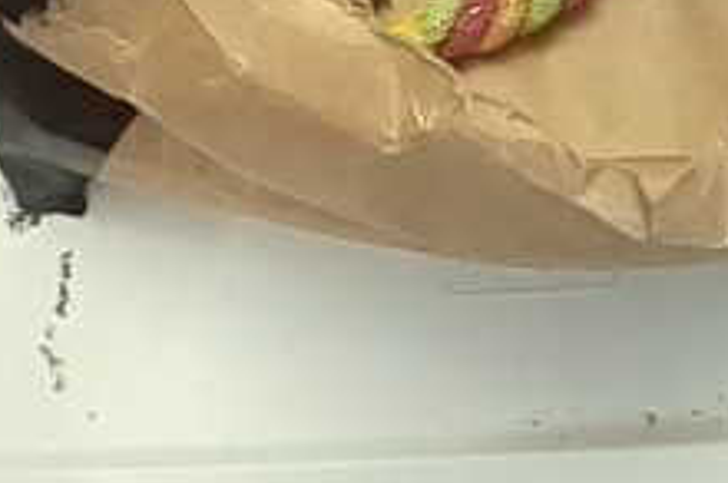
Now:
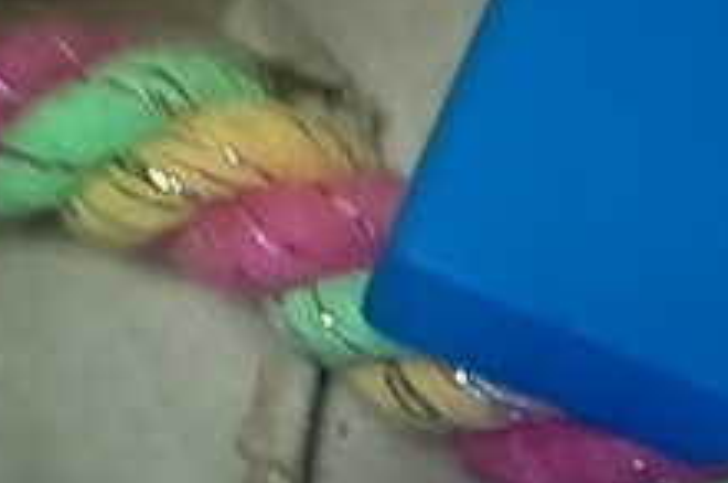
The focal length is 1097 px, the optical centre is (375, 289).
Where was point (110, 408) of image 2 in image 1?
out of view
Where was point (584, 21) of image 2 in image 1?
out of view
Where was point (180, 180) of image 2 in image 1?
out of view
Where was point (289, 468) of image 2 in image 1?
out of view
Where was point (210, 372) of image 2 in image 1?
out of view
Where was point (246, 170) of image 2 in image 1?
out of view
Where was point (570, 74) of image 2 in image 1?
out of view
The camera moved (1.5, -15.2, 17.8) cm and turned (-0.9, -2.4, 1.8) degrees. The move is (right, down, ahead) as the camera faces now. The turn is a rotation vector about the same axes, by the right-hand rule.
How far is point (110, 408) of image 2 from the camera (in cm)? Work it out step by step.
In image 1: out of view, so can't triangulate
Depth ≈ 10.3 cm
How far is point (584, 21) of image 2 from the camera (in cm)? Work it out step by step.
In image 1: out of view, so can't triangulate
Depth ≈ 7.8 cm
